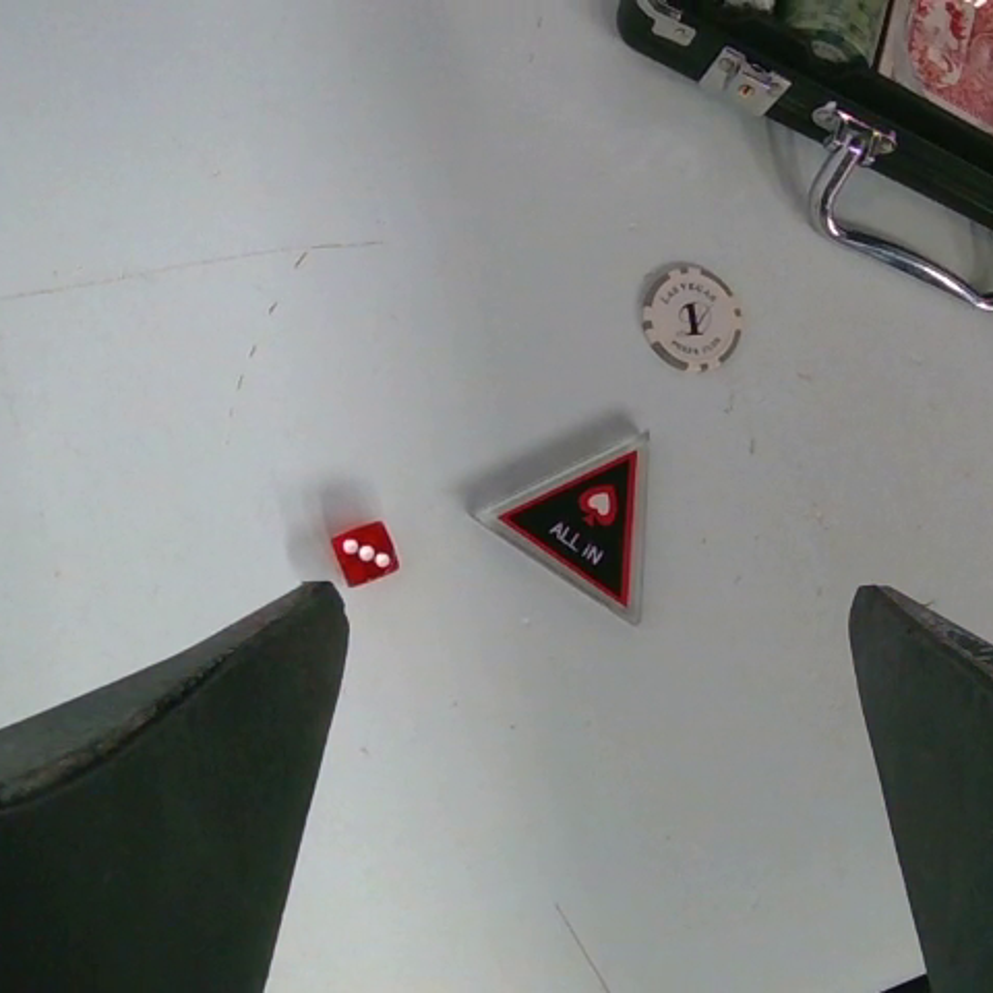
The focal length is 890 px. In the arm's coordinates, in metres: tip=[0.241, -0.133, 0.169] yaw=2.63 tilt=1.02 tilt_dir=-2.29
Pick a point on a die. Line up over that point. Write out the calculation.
Die: at (363, 547)
Spot straight below the gripper: (448, 597)
Error right in the image ~ -0.030 m
Error up in the image ~ 0.016 m
Image right, in the arm's axes = (cos(yaw), sin(yaw)) = (cos(2.63), sin(2.63)) = (-0.872, 0.490)
Image up, in the arm's axes = (-sin(yaw), cos(yaw)) = (-0.490, -0.872)
Move = error right * image right + error up * image up = -0.030 * (-0.872, 0.490) + 0.016 * (-0.490, -0.872) = (0.018, -0.029) m
Target = tip + move = (0.241, -0.133) + (0.018, -0.029) = (0.259, -0.162) m
Distance to move = sqrt(0.018**2 + (-0.029)**2) = 0.034 m
Lined up to begin with (within 0.02 m)? 0.034 >= 0.02, so no
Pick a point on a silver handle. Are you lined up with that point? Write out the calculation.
Silver handle: at (863, 143)
Spot straight below the gripper: (448, 597)
Error right in the image ~ 0.148 m
Error up in the image ~ 0.169 m
Image right, in the arm's axes = (cos(yaw), sin(yaw)) = (cos(2.63), sin(2.63)) = (-0.872, 0.490)
Image up, in the arm's axes = (-sin(yaw), cos(yaw)) = (-0.490, -0.872)
Move = error right * image right + error up * image up = 0.148 * (-0.872, 0.490) + 0.169 * (-0.490, -0.872) = (-0.212, -0.075) m
Target = tip + move = (0.241, -0.133) + (-0.212, -0.075) = (0.029, -0.208) m
Distance to move = sqrt((-0.212)**2 + (-0.075)**2) = 0.225 m
Lined up (within 0.02 m)? 0.225 >= 0.02, so no
